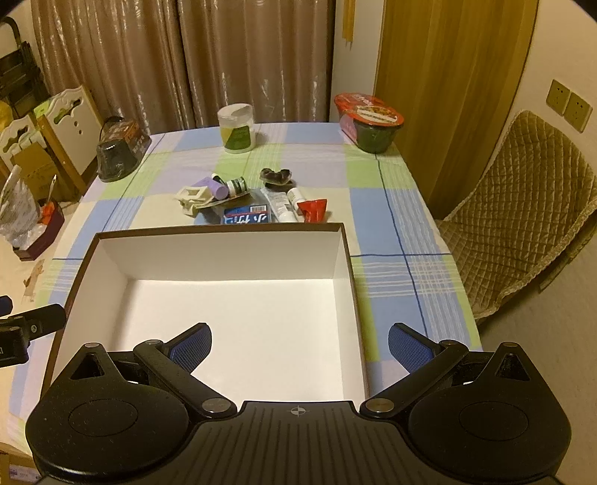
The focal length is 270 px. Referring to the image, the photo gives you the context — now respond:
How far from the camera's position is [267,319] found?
366mm

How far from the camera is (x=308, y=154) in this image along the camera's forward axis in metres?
0.591

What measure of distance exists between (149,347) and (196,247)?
0.892 feet

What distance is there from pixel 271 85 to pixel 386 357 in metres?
1.481

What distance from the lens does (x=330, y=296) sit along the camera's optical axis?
1.253 ft

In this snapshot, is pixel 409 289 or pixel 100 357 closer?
pixel 100 357

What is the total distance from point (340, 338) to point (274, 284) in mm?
124

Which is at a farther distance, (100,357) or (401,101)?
(401,101)

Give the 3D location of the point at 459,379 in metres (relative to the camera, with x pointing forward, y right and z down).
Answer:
(0.074, 0.053, 0.040)

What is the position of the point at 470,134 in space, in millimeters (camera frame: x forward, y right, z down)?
(713, 563, -398)

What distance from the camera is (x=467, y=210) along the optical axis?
845 mm

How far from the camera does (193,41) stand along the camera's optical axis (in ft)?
3.401

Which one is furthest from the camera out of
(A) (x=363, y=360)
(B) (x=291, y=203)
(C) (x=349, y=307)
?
(B) (x=291, y=203)

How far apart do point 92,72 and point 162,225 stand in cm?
151.5

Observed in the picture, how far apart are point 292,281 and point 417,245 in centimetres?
21.9

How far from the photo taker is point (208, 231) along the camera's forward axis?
0.320 metres

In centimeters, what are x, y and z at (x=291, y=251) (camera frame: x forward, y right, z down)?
(34.9, -0.7, -0.8)

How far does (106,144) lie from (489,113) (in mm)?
1086

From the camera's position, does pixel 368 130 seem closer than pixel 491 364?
No

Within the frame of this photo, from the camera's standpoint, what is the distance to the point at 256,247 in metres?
0.343

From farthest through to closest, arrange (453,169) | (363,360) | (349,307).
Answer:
(453,169) → (349,307) → (363,360)

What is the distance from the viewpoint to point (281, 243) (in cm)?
33.8

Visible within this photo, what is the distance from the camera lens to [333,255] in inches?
14.04
